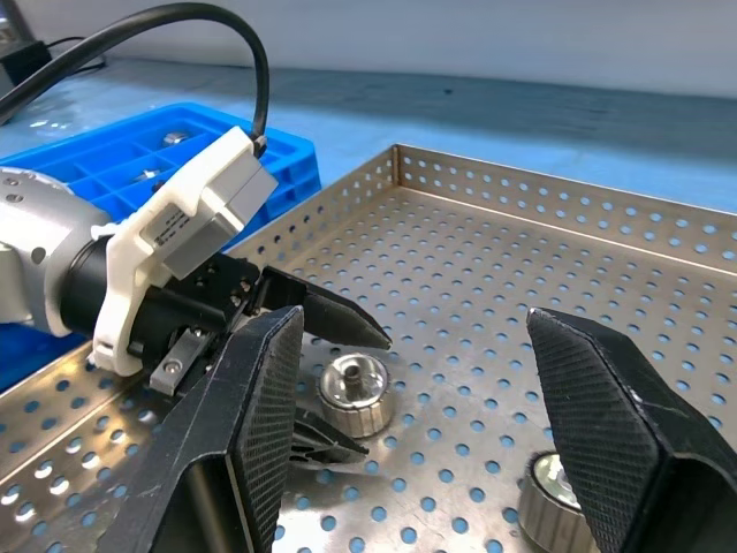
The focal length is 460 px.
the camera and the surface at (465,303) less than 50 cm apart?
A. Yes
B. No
A
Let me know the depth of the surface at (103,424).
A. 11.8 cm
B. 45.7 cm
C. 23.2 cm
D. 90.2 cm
C
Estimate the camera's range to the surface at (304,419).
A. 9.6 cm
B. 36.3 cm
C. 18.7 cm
C
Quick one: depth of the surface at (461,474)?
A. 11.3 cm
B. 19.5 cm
B
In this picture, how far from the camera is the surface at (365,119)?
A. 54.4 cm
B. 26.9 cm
A
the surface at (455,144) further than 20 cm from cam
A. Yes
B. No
A
